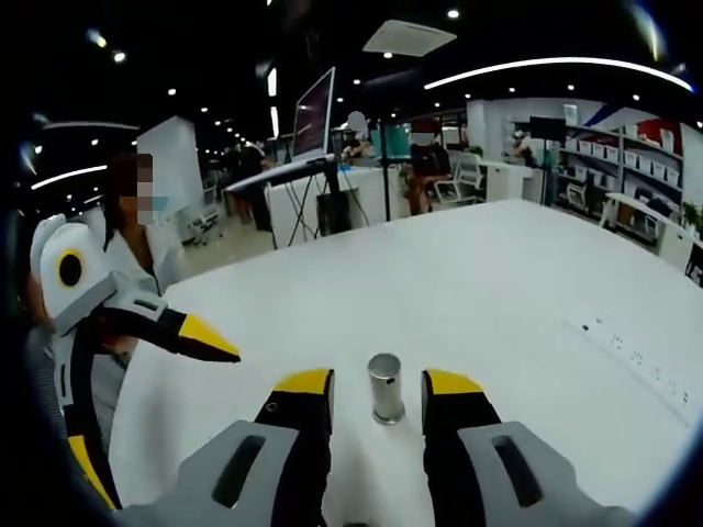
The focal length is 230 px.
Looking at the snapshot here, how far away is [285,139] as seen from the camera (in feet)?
13.575

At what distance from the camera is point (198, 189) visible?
3.162 metres

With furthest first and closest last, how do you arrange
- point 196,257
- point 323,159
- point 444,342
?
point 196,257 > point 323,159 > point 444,342

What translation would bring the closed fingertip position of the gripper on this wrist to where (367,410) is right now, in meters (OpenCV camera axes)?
(-0.003, 0.051, 0.034)

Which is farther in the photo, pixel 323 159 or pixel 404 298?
pixel 323 159

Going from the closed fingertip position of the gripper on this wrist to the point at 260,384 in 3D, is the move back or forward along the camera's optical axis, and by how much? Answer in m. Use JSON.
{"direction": "forward", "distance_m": 0.059}

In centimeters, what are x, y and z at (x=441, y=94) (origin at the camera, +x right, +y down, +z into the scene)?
(185.0, -429.4, 435.9)

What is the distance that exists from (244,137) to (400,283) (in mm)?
5164

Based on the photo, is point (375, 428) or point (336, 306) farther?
point (336, 306)

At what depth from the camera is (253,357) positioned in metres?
0.216

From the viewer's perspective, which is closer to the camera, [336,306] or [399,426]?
[399,426]

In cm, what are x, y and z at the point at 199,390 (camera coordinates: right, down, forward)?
(-17.3, 12.7, 16.9)

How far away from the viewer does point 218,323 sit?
0.883 ft

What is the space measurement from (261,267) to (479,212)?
57.6 cm

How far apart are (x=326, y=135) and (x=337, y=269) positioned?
32.1 centimetres

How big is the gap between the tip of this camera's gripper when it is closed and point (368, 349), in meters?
0.096

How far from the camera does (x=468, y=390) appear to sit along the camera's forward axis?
0.077m

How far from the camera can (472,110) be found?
4298 millimetres

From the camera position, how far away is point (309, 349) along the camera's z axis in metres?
0.225

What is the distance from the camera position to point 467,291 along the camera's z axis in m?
0.284

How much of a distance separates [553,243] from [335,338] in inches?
19.04

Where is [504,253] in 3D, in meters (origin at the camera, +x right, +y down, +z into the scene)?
(0.251, -0.027, 0.368)

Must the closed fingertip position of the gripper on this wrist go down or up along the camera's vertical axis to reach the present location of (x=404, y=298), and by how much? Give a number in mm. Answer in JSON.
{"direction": "up", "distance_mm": 24}

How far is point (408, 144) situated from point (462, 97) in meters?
4.853

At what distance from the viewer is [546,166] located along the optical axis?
8.167 feet

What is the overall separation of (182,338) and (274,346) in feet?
0.422

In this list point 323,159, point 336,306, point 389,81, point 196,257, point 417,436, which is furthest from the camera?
point 196,257
